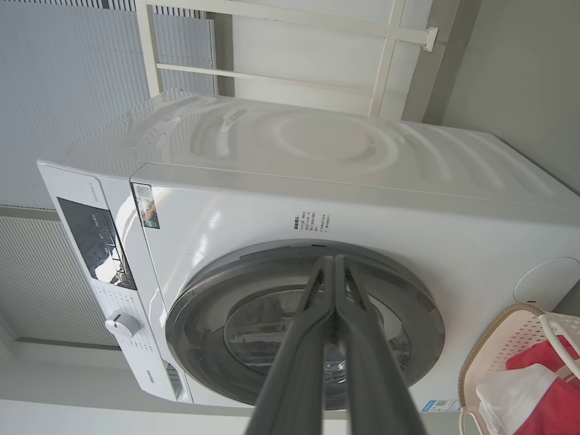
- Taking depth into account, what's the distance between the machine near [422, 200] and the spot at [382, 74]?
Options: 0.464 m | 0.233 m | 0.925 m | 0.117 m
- 0.925 m
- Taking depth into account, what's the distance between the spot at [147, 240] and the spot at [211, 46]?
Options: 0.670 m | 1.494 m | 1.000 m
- 1.000 m
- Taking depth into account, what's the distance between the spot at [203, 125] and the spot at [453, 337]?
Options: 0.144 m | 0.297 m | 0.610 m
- 0.610 m
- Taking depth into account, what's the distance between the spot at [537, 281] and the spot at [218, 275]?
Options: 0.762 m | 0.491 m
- 0.491 m
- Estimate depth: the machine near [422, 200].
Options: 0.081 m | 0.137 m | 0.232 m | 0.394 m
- 0.394 m
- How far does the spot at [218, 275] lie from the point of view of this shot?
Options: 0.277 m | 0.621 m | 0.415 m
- 0.415 m
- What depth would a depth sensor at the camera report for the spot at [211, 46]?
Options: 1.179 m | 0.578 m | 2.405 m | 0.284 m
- 1.179 m
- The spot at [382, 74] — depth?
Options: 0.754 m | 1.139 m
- 1.139 m
